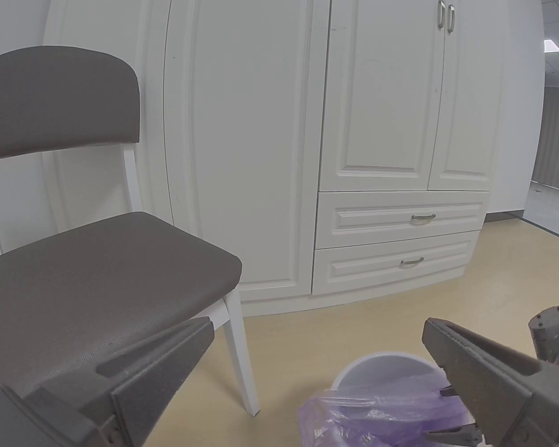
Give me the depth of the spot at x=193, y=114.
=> Its depth is about 51.5 cm.
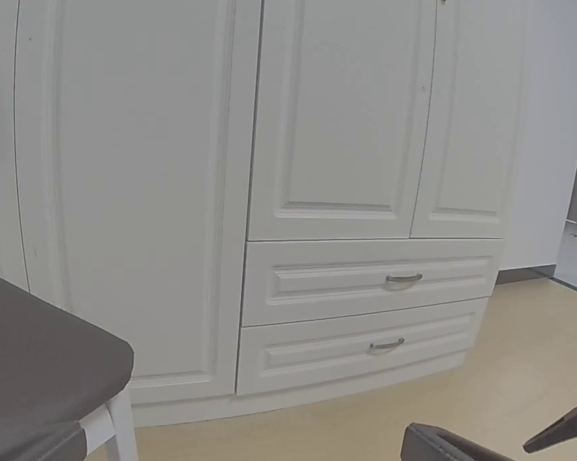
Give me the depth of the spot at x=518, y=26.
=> Its depth is about 80.3 cm.
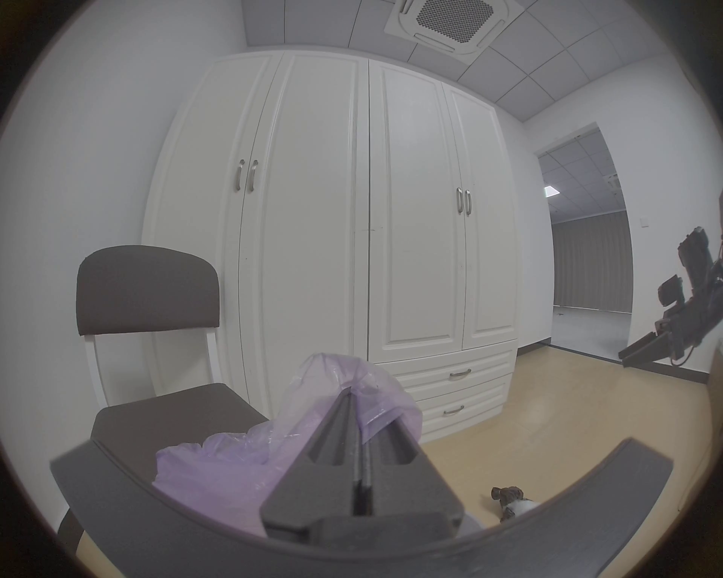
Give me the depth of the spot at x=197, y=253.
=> Its depth is about 48.5 cm.
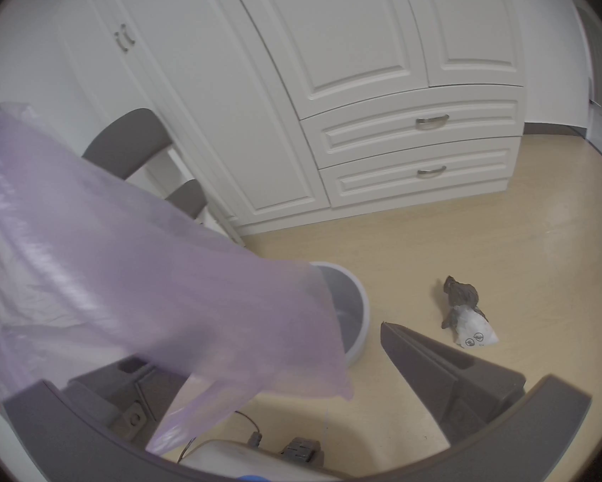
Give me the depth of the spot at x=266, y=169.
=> Its depth is about 65.2 cm.
